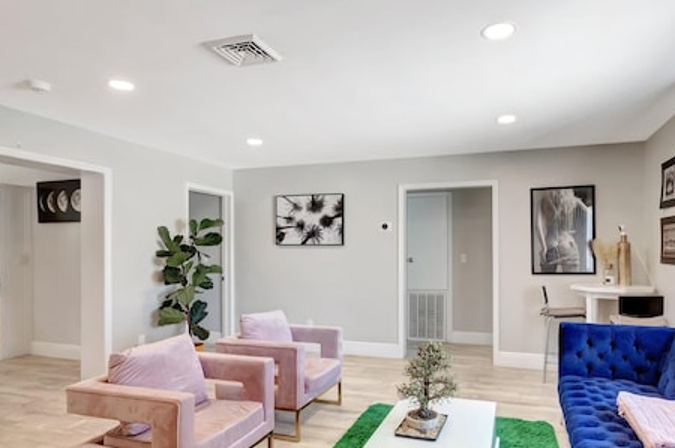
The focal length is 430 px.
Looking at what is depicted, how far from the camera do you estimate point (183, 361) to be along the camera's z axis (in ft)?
8.39

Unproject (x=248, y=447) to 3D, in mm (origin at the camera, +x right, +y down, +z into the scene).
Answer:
(-479, 1233, 2417)

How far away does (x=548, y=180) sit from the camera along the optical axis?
454 centimetres

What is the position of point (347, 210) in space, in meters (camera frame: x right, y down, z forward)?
(0.15, -0.17, 5.49)

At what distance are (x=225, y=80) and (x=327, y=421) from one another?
101 inches

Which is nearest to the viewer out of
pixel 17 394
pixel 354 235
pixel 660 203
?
pixel 660 203

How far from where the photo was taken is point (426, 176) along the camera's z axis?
507 cm

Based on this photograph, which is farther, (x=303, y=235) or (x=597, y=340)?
(x=303, y=235)

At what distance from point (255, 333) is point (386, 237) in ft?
7.78

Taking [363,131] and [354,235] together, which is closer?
[363,131]

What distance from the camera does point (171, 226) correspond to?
5153mm

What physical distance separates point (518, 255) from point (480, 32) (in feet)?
10.3

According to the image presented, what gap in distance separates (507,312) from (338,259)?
215 cm

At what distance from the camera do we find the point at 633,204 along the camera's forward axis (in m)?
4.17

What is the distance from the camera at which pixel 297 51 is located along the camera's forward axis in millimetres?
2404

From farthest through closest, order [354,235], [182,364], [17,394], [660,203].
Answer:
1. [354,235]
2. [17,394]
3. [660,203]
4. [182,364]

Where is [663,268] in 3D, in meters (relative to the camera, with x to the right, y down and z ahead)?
(2.90, 0.40, 3.54)

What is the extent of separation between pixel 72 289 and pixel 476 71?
5.39 m

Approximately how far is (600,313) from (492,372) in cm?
126

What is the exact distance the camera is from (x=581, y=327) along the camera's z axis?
292cm

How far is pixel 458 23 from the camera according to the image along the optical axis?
202 cm

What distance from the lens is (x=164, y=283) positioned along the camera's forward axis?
16.4ft

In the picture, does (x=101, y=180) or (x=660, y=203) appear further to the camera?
(x=101, y=180)
